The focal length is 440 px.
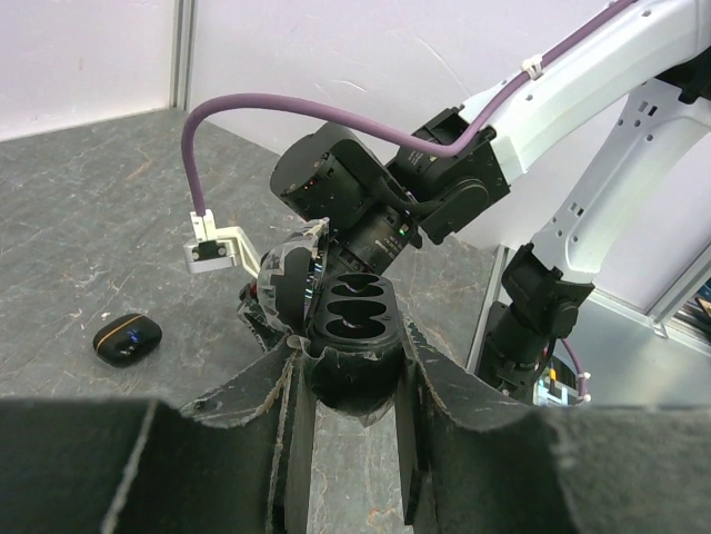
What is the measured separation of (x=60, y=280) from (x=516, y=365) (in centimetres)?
51.3

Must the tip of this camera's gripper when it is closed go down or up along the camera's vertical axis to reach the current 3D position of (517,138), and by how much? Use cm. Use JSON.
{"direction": "up", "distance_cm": 11.5}

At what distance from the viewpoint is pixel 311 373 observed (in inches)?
4.28

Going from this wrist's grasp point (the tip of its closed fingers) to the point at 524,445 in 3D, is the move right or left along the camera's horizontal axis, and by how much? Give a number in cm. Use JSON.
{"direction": "right", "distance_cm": 1.7}

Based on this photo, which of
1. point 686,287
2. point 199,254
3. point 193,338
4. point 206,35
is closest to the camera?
point 199,254

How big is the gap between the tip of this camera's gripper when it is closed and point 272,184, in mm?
192

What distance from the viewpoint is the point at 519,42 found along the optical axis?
0.664 metres

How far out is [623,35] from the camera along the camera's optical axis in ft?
0.998

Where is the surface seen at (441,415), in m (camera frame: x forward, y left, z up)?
(0.071, -0.013, -0.024)

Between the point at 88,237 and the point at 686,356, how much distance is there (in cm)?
89.3

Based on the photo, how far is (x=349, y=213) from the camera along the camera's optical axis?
310 mm

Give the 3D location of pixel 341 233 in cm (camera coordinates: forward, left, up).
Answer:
(32.5, 1.5, 2.7)

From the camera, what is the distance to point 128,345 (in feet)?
1.260

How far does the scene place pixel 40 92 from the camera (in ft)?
2.154

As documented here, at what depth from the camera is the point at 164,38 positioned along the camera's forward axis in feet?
2.699

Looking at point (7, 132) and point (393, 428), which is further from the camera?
point (7, 132)

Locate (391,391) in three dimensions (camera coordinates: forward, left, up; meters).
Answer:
(0.120, -0.008, -0.034)

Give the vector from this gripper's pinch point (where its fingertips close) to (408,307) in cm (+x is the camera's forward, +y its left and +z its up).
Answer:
(43.5, -6.4, -3.3)

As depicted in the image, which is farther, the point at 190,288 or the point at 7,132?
the point at 7,132

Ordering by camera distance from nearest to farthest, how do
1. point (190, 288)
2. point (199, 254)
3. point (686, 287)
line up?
1. point (199, 254)
2. point (190, 288)
3. point (686, 287)

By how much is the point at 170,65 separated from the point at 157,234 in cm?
49.9

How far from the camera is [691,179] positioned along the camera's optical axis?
660mm

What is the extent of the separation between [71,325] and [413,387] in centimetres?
42.4

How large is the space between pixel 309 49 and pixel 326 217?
59.9cm

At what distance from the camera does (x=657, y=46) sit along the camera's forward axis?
12.18 inches

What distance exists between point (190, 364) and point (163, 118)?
603 mm

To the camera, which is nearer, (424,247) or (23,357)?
(23,357)
